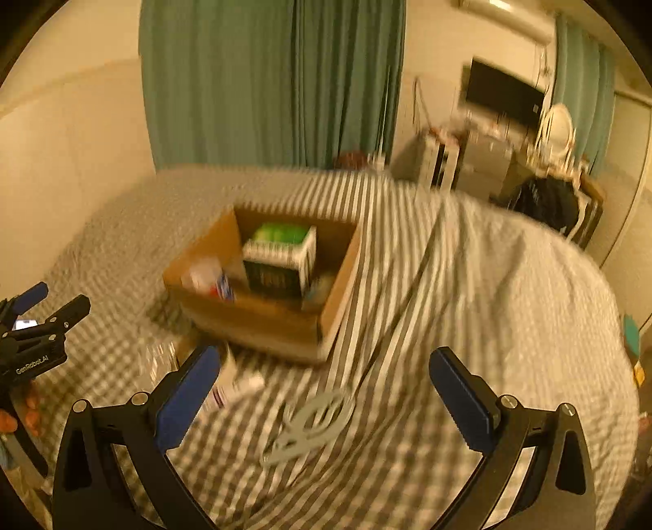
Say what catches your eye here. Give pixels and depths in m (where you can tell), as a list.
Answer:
- small white packet (234, 387): 0.258 m
- open cardboard box (261, 318): 0.238 m
- silvery blister pack (157, 359): 0.277 m
- green-topped carton (281, 257): 0.331 m
- coiled pale cable (314, 424)

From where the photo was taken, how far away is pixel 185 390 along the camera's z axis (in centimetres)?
7.0

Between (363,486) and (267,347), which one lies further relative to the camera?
(267,347)

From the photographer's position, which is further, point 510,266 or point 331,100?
point 331,100

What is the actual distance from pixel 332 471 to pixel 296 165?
97.52 inches

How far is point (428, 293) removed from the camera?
0.350 m

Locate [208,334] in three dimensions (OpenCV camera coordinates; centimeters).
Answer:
(-16.1, 8.3, 30.9)

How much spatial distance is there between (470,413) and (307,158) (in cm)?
250.8

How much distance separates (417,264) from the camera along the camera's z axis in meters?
0.409

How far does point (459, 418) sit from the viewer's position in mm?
71

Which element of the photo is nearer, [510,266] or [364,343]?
[364,343]

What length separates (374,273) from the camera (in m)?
0.401

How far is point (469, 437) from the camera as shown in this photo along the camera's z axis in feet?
0.205

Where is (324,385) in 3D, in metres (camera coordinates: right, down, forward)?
(-0.003, 0.133, 0.276)

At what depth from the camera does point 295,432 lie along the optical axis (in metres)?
0.230

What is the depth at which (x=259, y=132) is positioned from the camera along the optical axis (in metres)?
1.506

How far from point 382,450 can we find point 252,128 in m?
1.721

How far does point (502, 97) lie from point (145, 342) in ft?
8.297
